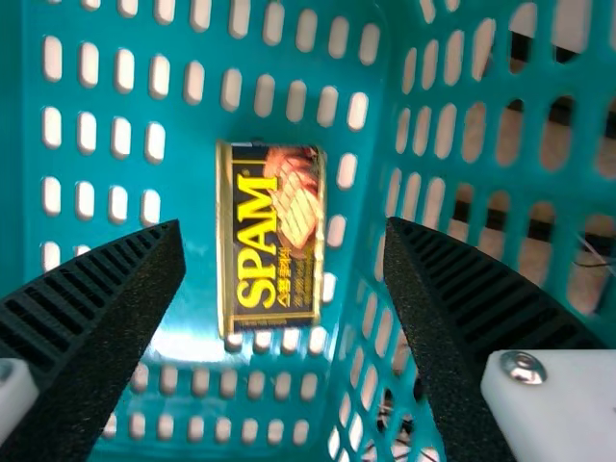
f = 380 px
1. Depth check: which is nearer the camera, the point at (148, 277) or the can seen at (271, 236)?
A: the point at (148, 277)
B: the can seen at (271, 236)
A
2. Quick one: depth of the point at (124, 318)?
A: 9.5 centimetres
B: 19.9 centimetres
A
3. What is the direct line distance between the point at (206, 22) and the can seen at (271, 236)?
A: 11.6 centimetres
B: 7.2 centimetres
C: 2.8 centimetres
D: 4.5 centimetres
A
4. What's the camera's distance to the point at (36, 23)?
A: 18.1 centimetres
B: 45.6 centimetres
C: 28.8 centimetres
A
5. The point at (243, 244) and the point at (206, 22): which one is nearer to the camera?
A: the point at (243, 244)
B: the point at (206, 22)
A
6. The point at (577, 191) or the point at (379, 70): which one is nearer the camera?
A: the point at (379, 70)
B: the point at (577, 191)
B
